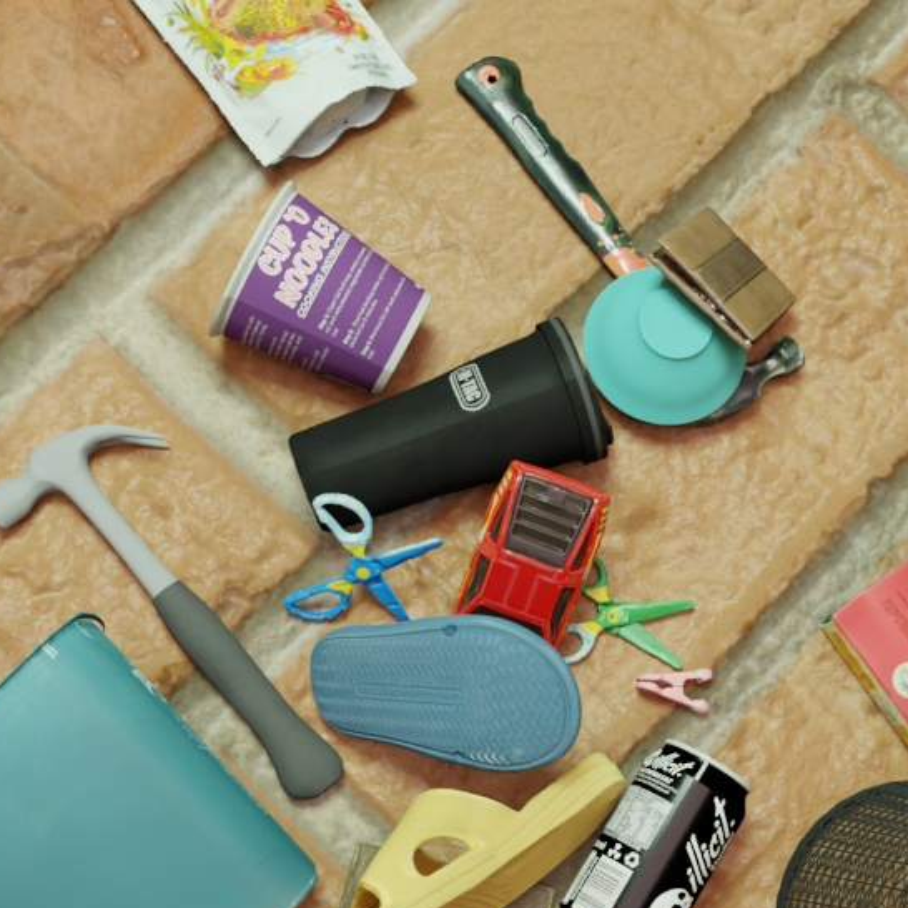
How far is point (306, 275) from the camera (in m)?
1.017
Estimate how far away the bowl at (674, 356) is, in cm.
109.8
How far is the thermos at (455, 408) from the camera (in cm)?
107.5
